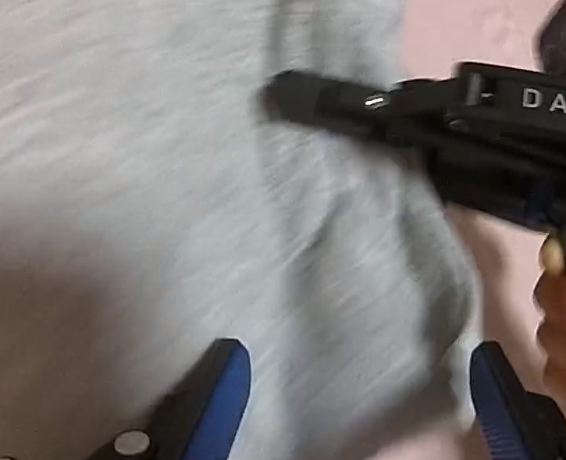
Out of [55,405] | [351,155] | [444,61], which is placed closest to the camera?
[55,405]

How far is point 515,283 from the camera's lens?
0.269m

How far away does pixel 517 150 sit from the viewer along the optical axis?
0.136 m

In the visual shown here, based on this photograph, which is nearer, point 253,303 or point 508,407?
point 508,407

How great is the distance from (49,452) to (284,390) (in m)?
0.082

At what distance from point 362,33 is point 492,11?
0.251 m

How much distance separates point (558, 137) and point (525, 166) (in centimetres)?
2.2

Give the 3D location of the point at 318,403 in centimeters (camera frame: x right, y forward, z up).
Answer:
(1.1, 16.6, -6.2)

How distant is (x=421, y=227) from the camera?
0.622ft

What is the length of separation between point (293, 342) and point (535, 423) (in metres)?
0.098

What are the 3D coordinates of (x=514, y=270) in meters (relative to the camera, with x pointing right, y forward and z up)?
(0.140, 0.272, -0.025)

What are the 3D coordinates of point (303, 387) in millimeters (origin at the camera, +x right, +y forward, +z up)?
(6, 165, -55)

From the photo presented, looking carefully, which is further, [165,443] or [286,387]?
[286,387]

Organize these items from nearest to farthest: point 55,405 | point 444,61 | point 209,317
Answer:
point 55,405
point 209,317
point 444,61

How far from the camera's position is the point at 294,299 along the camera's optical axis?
6.71 inches

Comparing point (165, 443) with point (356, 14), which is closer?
point (165, 443)

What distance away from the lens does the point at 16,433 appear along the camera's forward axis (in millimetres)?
117

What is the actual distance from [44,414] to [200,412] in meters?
0.062

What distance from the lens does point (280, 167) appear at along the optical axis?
0.182 m

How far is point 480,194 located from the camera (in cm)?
17.2

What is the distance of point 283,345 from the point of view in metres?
0.165

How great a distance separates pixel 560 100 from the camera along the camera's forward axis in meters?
0.118
